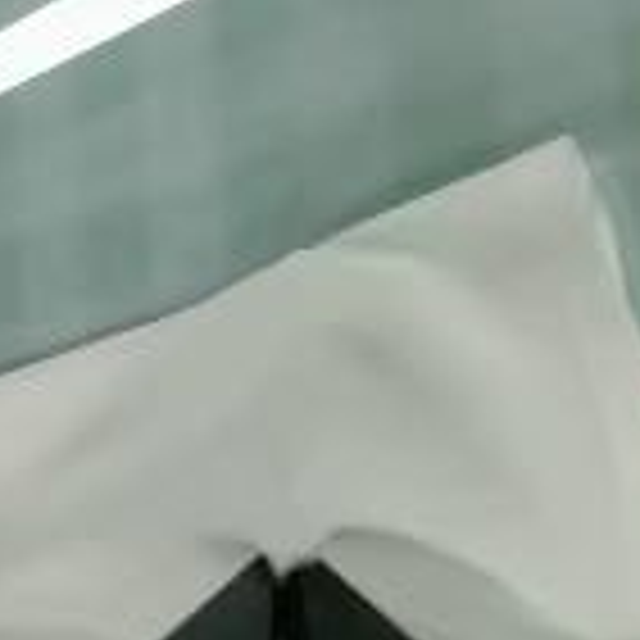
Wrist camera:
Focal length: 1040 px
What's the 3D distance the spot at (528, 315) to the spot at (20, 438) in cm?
About 22.4 cm.
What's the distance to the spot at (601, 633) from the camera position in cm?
About 30.2 cm.
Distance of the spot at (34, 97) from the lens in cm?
Around 47.9 cm.
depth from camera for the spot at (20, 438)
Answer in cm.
Looks like 43.2 cm.
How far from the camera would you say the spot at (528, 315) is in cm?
Maybe 32.8 cm.
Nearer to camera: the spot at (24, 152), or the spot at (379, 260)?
The spot at (379, 260) is nearer.
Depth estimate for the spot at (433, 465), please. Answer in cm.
33.3 cm.
